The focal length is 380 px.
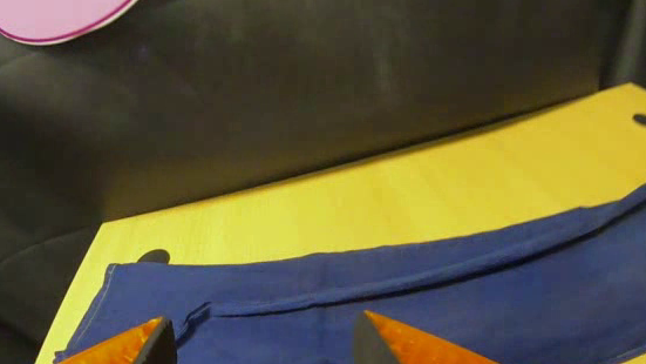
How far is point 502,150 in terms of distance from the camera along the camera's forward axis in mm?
526

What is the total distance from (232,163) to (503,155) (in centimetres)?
41.8

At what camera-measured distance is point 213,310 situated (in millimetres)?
343

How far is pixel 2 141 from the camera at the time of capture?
0.436 metres

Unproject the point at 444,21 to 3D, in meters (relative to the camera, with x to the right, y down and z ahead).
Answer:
(0.197, -0.271, 0.507)

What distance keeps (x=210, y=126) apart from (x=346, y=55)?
231mm

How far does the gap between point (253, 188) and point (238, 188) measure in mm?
35

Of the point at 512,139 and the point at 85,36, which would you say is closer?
the point at 85,36

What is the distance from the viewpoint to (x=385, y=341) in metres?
0.123

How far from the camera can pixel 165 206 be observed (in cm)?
59.2

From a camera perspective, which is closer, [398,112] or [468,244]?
[468,244]

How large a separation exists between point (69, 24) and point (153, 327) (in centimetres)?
46.6

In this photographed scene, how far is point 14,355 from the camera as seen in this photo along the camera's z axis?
1.680 feet

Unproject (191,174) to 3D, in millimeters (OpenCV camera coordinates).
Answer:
(-209, -13, 572)

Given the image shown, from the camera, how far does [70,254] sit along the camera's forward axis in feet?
1.936

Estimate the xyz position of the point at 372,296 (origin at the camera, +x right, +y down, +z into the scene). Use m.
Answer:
(0.047, 0.116, 0.322)

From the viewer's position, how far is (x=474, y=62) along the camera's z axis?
1.857 feet

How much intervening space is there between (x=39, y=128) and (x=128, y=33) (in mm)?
227

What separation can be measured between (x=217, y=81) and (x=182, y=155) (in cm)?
14.8

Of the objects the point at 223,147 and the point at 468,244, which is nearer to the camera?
the point at 468,244

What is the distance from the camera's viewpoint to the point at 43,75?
15.73 inches
